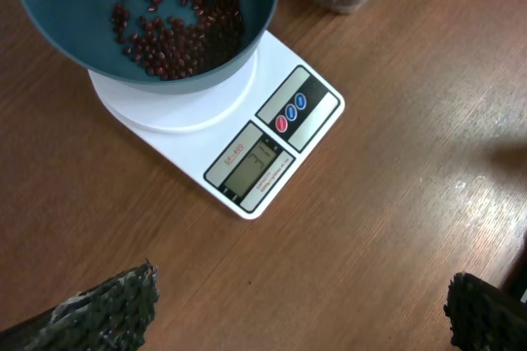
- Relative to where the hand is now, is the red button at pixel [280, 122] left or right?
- Left.
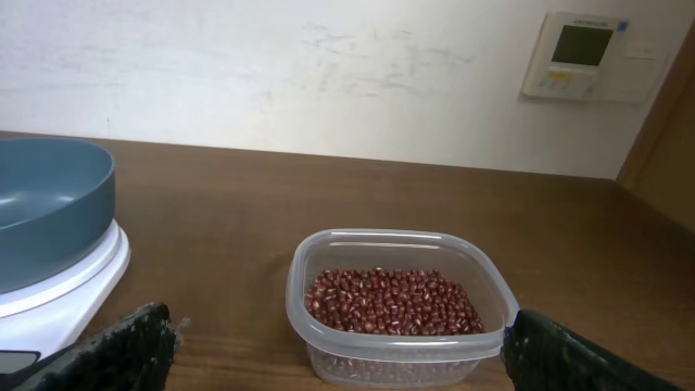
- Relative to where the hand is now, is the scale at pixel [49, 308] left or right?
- Left.
